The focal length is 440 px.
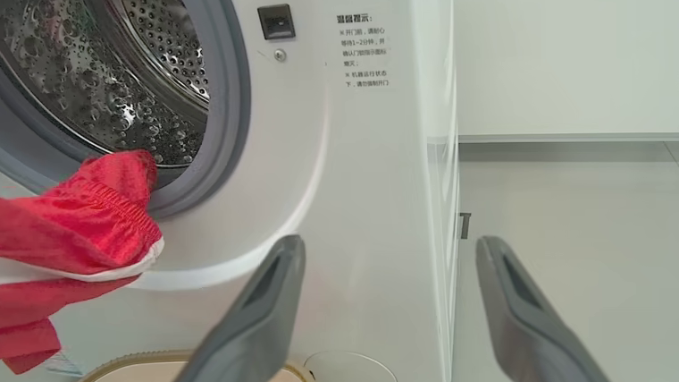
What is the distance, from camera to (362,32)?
0.830 ft

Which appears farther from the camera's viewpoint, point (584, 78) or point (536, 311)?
point (584, 78)

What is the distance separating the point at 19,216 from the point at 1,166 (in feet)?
0.666

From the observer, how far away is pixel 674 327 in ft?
1.639

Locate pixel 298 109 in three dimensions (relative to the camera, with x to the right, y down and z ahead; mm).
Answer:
(-27, -53, 302)

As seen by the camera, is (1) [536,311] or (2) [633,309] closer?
(1) [536,311]

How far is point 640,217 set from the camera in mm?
684

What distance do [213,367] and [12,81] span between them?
0.500 m

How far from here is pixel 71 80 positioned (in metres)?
0.523

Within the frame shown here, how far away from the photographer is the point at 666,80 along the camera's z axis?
72.9 centimetres

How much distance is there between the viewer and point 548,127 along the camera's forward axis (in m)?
0.820

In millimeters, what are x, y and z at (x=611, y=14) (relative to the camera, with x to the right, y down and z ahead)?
(436, -283, 704)

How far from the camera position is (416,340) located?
1.249 feet

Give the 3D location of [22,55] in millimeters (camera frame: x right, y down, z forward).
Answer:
(-316, -133, 474)

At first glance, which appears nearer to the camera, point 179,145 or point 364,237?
point 364,237

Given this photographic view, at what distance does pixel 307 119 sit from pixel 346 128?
0.032 metres

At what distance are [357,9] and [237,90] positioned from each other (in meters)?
0.100

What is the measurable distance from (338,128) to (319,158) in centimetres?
2.9

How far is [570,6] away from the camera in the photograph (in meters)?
0.715

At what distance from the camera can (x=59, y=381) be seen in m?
0.595

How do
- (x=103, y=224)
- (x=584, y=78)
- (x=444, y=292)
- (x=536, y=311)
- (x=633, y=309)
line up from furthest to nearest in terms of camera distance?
(x=584, y=78) → (x=633, y=309) → (x=444, y=292) → (x=103, y=224) → (x=536, y=311)

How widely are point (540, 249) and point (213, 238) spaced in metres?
0.515

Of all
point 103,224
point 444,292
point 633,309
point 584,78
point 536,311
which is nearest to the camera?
point 536,311
